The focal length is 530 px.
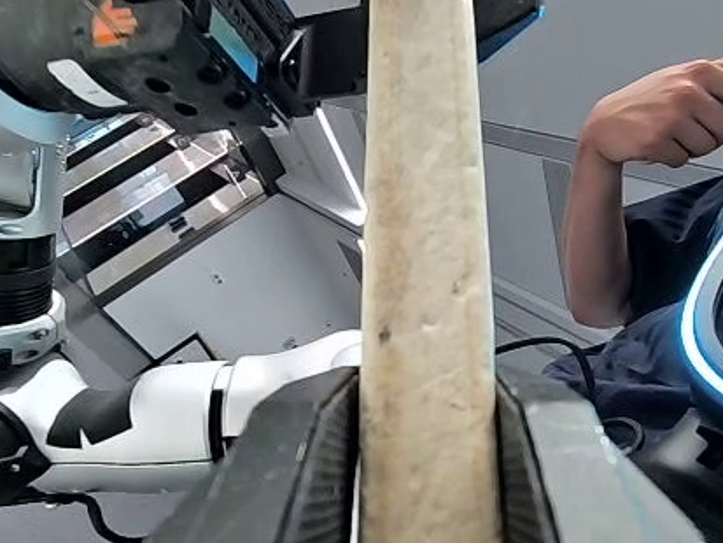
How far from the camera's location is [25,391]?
29.5 centimetres

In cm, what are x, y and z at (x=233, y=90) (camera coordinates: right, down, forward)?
(-4.5, -6.3, 20.6)

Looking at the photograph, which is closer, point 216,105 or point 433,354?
point 433,354

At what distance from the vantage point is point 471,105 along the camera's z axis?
102 millimetres

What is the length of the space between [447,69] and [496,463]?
0.073 meters

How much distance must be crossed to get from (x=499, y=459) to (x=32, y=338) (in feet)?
0.980

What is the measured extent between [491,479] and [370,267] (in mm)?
40

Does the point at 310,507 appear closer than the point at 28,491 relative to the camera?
Yes

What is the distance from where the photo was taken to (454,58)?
0.348ft

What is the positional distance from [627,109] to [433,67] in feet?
1.419

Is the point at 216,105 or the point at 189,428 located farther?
the point at 189,428

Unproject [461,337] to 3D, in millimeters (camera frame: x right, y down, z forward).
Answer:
(16, 10, 83)

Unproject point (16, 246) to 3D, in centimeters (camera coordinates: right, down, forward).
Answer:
(-16.6, -1.0, 28.1)

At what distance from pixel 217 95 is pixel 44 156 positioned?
0.363 ft

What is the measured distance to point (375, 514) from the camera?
0.241 ft

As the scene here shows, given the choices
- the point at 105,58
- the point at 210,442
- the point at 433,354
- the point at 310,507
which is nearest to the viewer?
the point at 310,507

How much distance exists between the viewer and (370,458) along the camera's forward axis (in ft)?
0.253

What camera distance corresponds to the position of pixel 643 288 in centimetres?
62.8

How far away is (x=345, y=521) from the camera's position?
7.6cm

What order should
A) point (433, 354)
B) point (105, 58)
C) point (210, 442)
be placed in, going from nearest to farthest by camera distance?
1. point (433, 354)
2. point (105, 58)
3. point (210, 442)

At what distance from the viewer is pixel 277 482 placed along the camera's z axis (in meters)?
0.060

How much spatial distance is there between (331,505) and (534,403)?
1.22 inches

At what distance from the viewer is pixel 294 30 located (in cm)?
22.6
